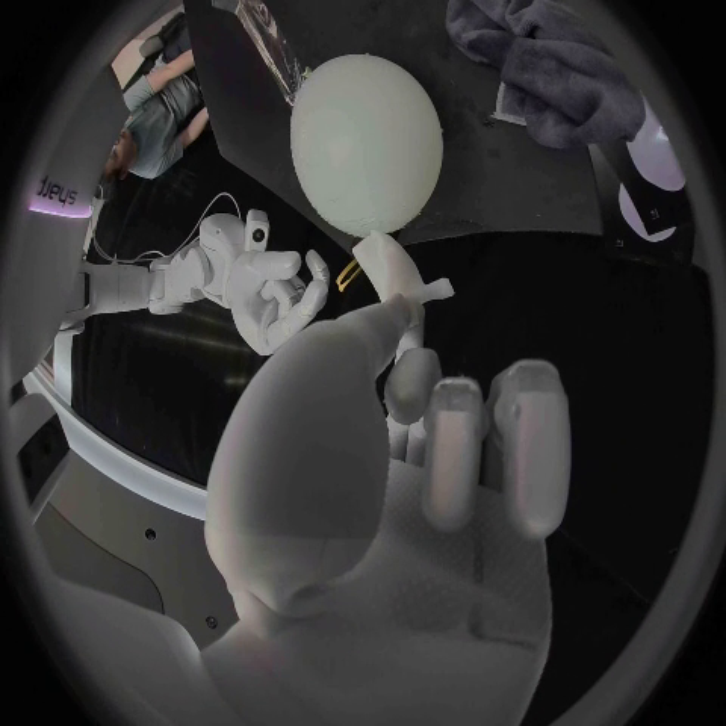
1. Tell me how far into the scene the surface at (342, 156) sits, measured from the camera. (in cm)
Depth: 13.6 cm.
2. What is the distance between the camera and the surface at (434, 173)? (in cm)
Estimated at 16.3 cm.
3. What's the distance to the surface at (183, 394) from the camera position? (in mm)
846 mm, roughly.
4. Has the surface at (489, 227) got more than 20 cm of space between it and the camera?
yes
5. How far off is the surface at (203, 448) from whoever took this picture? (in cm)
That's 93.5 cm.
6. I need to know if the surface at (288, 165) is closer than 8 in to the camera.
no
